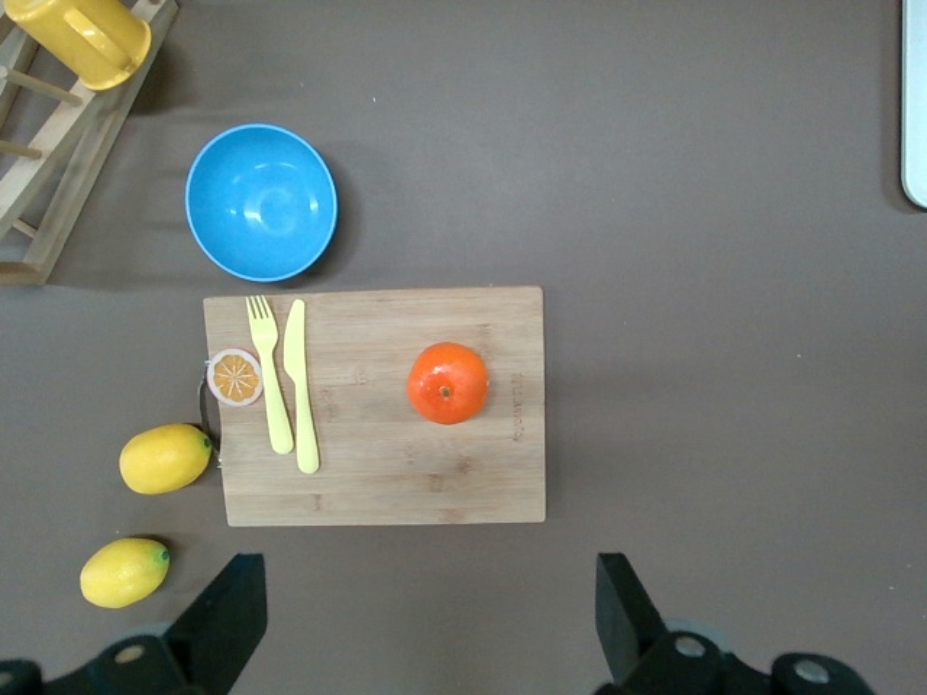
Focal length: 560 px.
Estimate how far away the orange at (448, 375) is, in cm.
50.5
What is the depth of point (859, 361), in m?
0.545
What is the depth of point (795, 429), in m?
0.557
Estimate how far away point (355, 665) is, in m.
0.610
